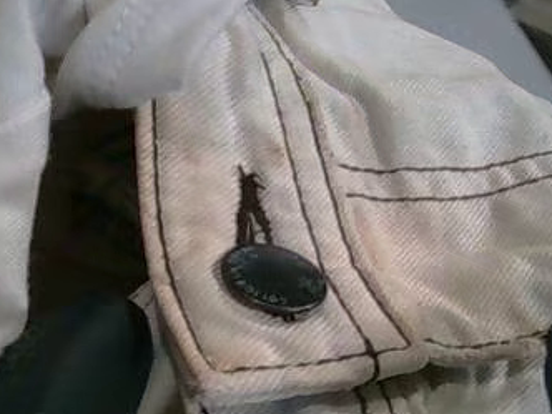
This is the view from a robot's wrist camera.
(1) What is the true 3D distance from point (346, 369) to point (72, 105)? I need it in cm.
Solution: 5.7
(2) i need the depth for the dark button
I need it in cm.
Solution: 10.0
